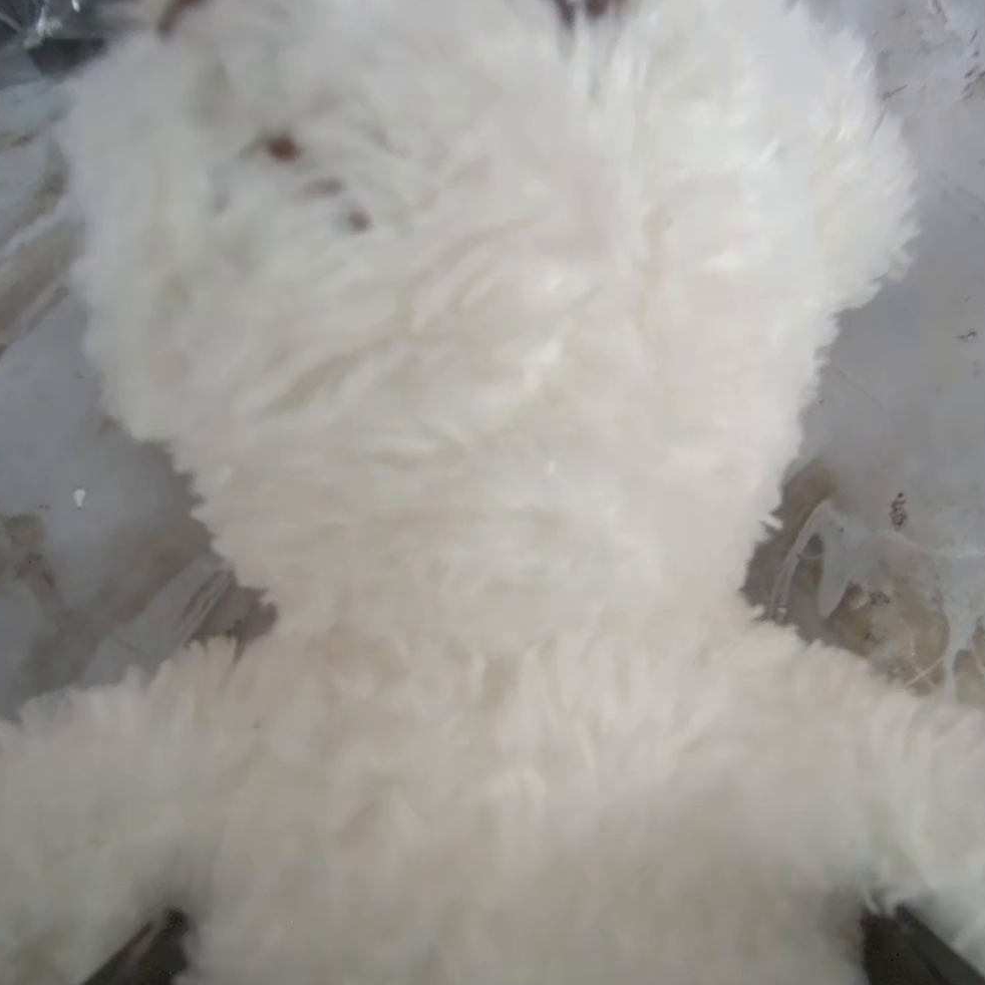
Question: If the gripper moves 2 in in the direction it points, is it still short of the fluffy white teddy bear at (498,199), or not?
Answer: no

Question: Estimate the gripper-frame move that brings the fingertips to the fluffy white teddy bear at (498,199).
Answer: left: 0.1 in, then up: 3.5 in, then forward: 1.0 in

